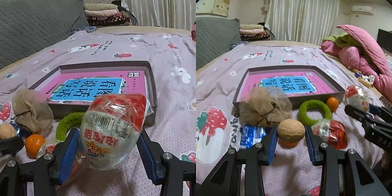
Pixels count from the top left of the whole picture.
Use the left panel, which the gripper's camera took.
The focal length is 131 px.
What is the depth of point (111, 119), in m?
0.094
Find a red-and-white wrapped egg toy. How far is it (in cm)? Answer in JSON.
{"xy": [113, 131], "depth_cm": 9.0}
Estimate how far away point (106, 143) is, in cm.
8.8
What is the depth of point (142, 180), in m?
0.127
